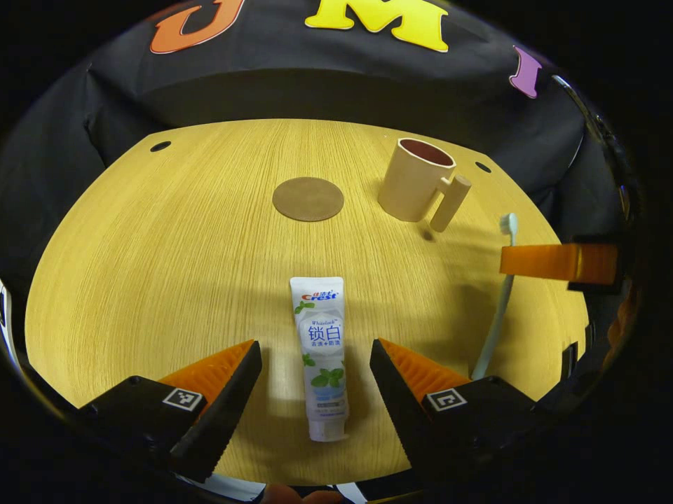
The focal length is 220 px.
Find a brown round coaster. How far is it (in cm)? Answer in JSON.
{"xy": [308, 199], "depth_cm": 24.7}
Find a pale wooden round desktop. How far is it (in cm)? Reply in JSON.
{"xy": [168, 265], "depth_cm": 17.6}
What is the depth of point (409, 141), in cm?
21.5
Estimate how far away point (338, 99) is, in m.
0.385
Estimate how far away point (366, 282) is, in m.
0.191
